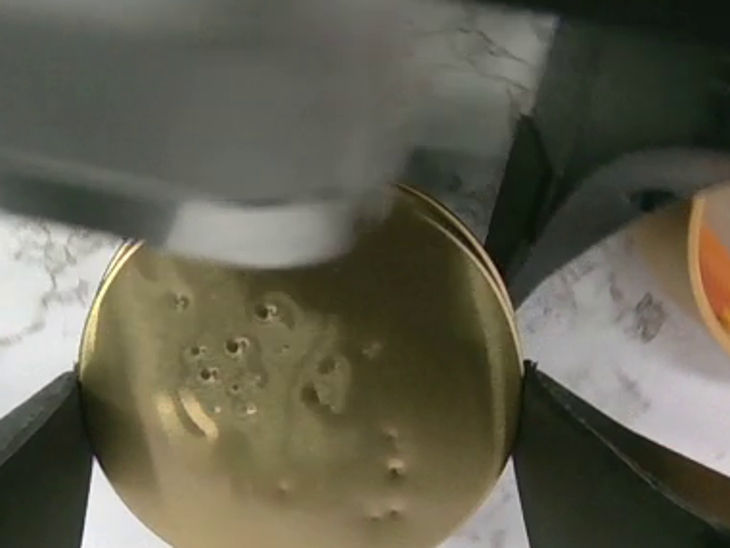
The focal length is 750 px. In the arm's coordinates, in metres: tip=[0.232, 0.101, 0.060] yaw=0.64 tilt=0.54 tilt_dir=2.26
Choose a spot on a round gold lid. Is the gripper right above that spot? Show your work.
Round gold lid: pixel (303, 424)
Spot straight below the gripper: (309, 398)
Offset right in the picture ≈ -0.001 m
Offset up in the picture ≈ 0.001 m
Picture right, in the arm's axes = (cos(yaw), sin(yaw)) = (cos(0.64), sin(0.64)) = (0.802, 0.597)
Picture up, in the arm's axes = (-sin(yaw), cos(yaw)) = (-0.597, 0.802)
Move = offset right × picture right + offset up × picture up = -0.001 × (0.802, 0.597) + 0.001 × (-0.597, 0.802) = (-0.001, 0.000) m
New position = tip + move = (0.232, 0.101) + (-0.001, 0.000) = (0.231, 0.101) m
Distance to move = √((-0.001)² + 0.000²) = 0.001 m
Lined up (within 0.02 m)? 0.001 < 0.02, so yes
